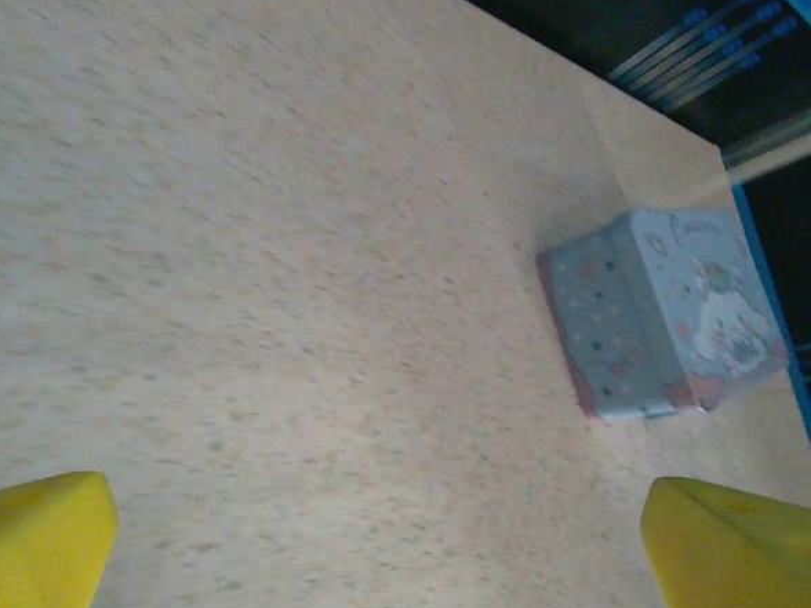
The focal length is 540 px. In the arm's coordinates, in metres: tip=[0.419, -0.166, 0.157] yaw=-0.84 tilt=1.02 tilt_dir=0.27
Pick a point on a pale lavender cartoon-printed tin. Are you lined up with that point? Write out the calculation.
Pale lavender cartoon-printed tin: pixel (668, 330)
Going straight down, the gripper lands at: (156, 513)
Offset right in the picture ≈ 0.253 m
Offset up in the picture ≈ 0.104 m
Picture right, in the arm's axes = (cos(yaw), sin(yaw)) = (cos(-0.84), sin(-0.84)) = (0.667, -0.745)
Picture up, in the arm's axes = (-sin(yaw), cos(yaw)) = (0.745, 0.667)
Move = offset right × picture right + offset up × picture up = 0.253 × (0.667, -0.745) + 0.104 × (0.745, 0.667) = (0.246, -0.119) m
New position = tip + move = (0.419, -0.166) + (0.246, -0.119) = (0.665, -0.285) m
Length of the move = √(0.246² + (-0.119)²) = 0.273 m
Lined up (within 0.02 m)? 0.273 ≥ 0.02, so no
